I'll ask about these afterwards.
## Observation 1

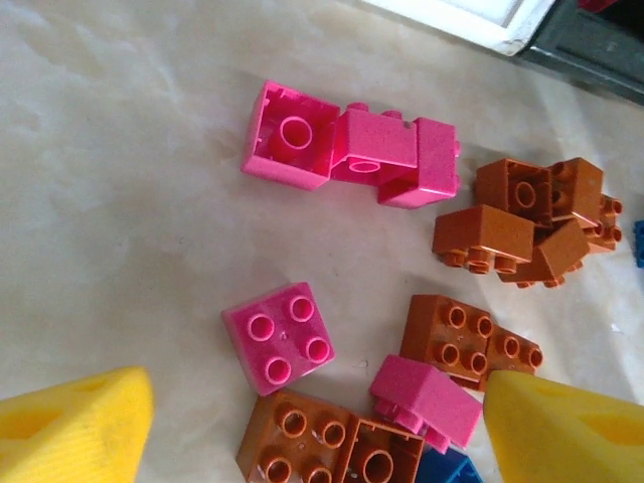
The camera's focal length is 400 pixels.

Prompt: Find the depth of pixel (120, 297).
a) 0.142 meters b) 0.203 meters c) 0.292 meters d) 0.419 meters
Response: a

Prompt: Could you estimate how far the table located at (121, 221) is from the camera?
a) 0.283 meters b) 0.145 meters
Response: b

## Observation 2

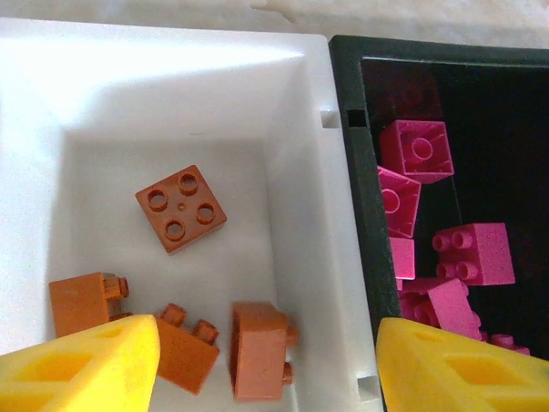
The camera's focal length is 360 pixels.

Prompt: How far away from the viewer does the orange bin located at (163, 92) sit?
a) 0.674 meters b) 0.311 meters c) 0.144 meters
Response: c

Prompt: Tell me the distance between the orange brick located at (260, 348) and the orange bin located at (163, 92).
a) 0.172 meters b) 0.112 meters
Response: b

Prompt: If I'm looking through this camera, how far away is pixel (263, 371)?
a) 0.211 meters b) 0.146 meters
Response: b

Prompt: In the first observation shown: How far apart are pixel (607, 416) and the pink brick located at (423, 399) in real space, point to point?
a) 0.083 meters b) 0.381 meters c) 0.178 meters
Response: a

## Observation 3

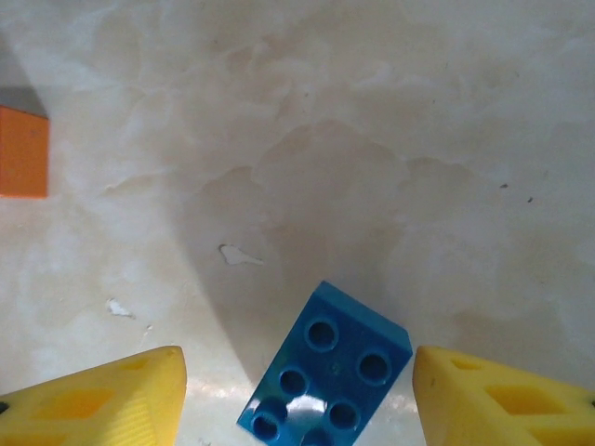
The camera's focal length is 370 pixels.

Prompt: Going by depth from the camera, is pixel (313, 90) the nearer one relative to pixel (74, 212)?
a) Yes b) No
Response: a

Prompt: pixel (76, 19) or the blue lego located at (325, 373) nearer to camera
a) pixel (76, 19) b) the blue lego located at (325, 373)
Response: b

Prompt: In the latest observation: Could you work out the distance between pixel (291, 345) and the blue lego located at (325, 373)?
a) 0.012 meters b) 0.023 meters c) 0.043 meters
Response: a

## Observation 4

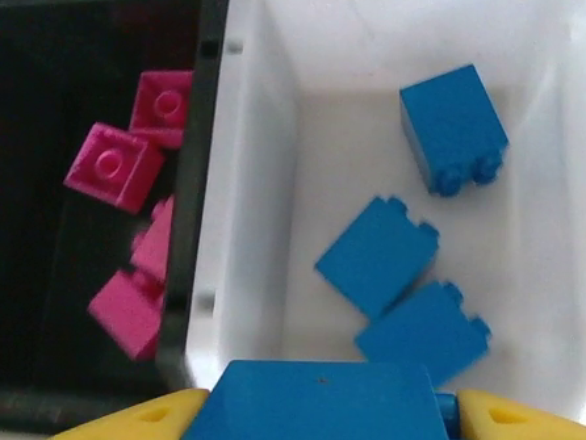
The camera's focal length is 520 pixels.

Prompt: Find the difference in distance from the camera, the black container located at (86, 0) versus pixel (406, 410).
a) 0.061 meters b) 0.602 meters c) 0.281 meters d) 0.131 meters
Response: d

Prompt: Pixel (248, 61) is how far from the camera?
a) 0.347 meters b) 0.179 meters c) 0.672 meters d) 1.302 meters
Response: b

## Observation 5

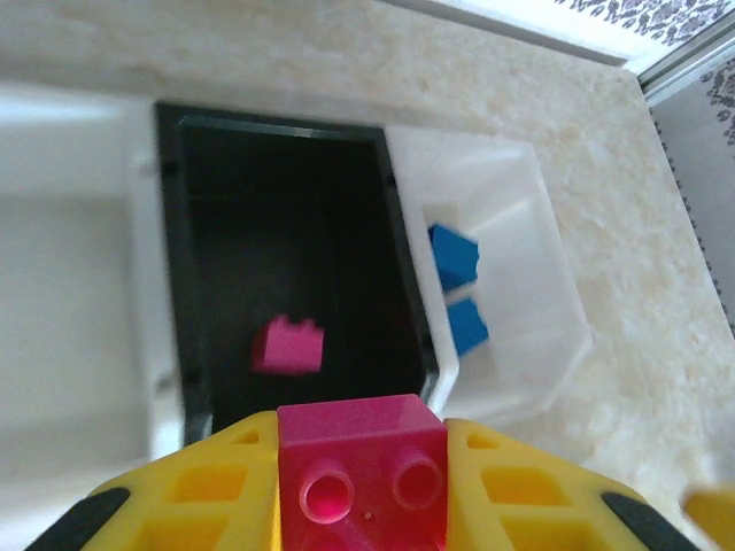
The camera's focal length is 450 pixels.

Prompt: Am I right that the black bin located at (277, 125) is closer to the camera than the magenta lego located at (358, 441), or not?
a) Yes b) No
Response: b

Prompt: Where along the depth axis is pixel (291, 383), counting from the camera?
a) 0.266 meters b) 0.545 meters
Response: a

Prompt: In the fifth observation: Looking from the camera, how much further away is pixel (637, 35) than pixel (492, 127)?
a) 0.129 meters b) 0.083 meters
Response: a

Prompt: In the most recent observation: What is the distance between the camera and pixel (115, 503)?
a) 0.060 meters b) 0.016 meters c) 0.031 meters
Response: a

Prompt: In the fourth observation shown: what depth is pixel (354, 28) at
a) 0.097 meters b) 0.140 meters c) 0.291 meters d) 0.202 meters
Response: d

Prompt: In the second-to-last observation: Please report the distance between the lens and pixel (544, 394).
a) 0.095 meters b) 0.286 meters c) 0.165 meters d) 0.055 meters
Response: c

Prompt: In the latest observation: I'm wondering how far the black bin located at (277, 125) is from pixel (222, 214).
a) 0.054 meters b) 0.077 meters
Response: b

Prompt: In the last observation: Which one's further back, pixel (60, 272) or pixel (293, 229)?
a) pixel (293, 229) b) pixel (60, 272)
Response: a

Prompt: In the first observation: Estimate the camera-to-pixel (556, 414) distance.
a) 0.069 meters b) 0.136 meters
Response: a

